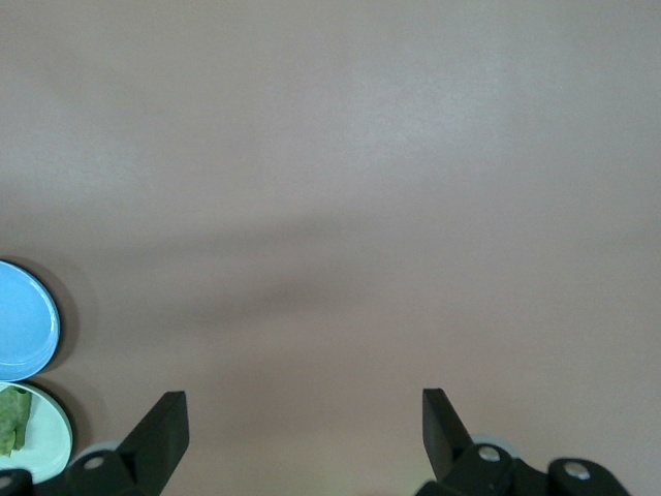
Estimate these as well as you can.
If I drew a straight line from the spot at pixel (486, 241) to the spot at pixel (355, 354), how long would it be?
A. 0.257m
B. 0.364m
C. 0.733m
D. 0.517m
A
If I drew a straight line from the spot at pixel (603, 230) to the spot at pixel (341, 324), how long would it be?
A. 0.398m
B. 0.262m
A
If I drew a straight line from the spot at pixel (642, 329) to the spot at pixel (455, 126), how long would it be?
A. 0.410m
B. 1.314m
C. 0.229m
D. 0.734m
A
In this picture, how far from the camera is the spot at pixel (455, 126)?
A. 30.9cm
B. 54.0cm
B
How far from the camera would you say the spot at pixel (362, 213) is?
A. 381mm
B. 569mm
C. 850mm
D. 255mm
B
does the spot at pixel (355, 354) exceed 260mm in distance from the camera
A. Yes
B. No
A
